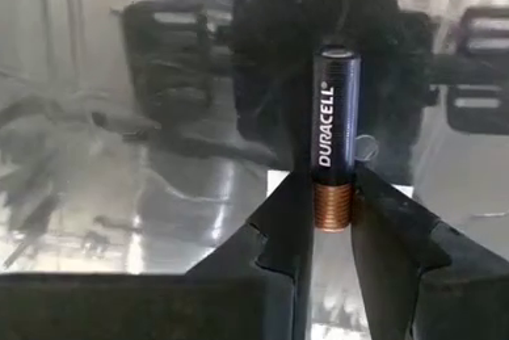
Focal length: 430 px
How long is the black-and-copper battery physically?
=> 4.3 centimeters
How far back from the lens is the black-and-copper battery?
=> 9.3 centimeters
